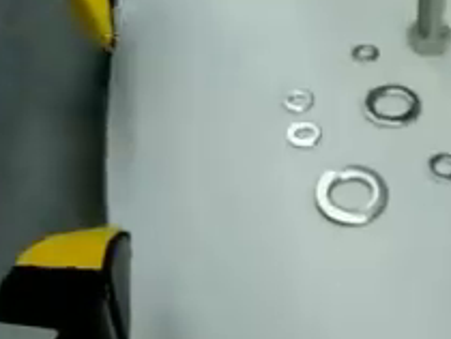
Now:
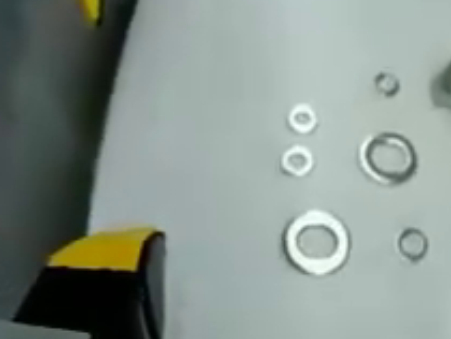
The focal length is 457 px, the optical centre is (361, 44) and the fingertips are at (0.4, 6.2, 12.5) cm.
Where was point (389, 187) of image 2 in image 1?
[402, 127]
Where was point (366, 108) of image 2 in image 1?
[353, 75]
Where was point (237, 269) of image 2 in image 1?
[277, 239]
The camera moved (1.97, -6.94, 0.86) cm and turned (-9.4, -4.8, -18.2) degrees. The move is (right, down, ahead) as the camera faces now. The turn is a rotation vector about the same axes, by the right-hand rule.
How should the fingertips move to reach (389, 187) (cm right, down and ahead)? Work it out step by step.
Match in image 1: (402, 127)
Lens distortion: small
With the camera's turn undone = (402, 127) rotated by (9.4, 4.8, 18.2) degrees = (423, 67)
Shift in y = 67 - 187 = -120 px
Pixels from centre = 67 - 44 = 23 px
Depth = (focal length × move down - pixels from centre × move ahead) / shift = (457 × (-6.94) - 23 × 0.86) / (-120) = (-3171.58 - 19.78) / (-120) = -3191.36 / (-120) = 26.6 cm
Right of the camera ≈ 1.7 cm
Down from the camera ≈ 8.6 cm
Offset = (right, down, depth) - fingertips = (1.7, 8.6, 26.6) - (0.4, 6.2, 12.5) = (1.3, 2.4, 14.1) cm
Between the fingers? no
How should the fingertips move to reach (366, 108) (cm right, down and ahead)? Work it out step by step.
Match in image 1: (353, 75)
Lens distortion: small
With the camera's turn undone = (353, 75) rotated by (9.4, 4.8, 18.2) degrees = (393, 3)
Shift in y = 3 - 108 = -105 px
Pixels from centre = 3 - 44 = -41 px
Depth = (focal length × move down - pixels from centre × move ahead) / shift = (457 × (-6.94) - (-41) × 0.86) / (-105) = (-3171.58 - (-35.26)) / (-105) = -3136.32 / (-105) = 29.9 cm
Right of the camera = (x - centre x) × depth / focal length = (366 - 361) × 29.9 / 457 = 0.3 cm
Down from the camera = (y - centre y) × depth / focal length = (108 - 44) × 29.9 / 457 = 4.2 cm
Offset = (right, down, depth) - fingertips = (0.3, 4.2, 29.9) - (0.4, 6.2, 12.5) = (-0.1, -2.0, 17.4) cm
Between the fingers? no
